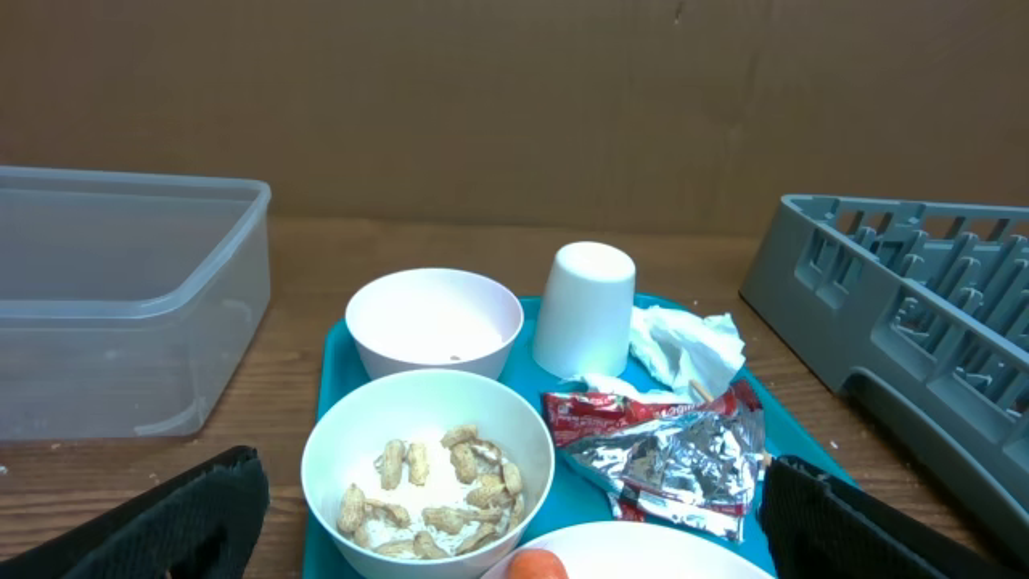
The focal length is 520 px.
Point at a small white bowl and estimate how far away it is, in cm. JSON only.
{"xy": [434, 319], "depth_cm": 40.2}
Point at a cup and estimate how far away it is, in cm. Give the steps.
Position in the image: (581, 346)
Edges: (577, 374), (591, 241)
Size in the image = √((591 − 577)² + (374 − 241)²) = 134 px
Physical size ≈ 9.6 cm
Distance = focal length × physical size ÷ size in the image = 520 × 9.6 ÷ 134 = 37.3 cm
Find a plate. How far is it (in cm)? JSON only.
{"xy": [613, 547], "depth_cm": 24.5}
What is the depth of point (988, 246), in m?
0.494
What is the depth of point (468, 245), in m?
0.569
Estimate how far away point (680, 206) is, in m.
0.639
